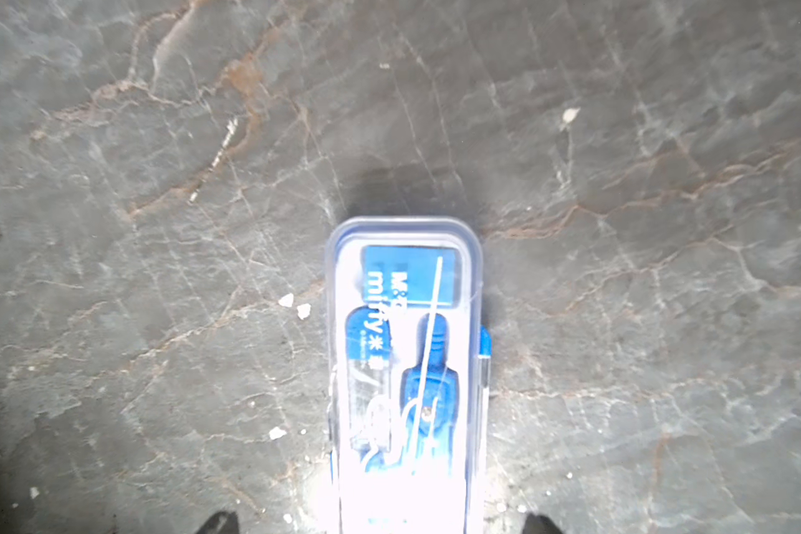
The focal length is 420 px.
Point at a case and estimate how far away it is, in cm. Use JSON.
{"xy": [409, 342], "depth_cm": 13.6}
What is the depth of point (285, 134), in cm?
14.1
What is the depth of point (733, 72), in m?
0.12
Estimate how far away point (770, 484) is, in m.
0.14
